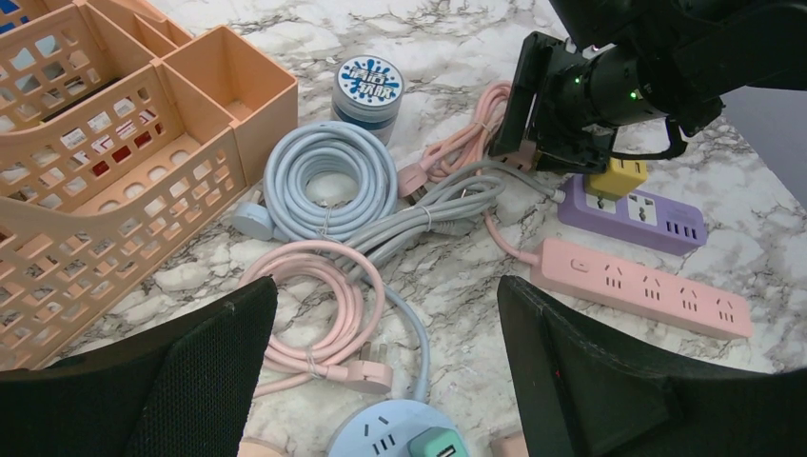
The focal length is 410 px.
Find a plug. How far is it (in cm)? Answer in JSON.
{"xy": [368, 380], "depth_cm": 29.9}
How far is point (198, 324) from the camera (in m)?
0.096
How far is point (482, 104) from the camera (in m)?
0.469
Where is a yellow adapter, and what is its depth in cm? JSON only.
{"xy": [612, 185], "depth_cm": 40.5}
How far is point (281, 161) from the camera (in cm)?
33.6
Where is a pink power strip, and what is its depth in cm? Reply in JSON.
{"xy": [579, 271], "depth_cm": 38.8}
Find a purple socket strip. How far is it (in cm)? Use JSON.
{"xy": [645, 219], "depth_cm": 43.0}
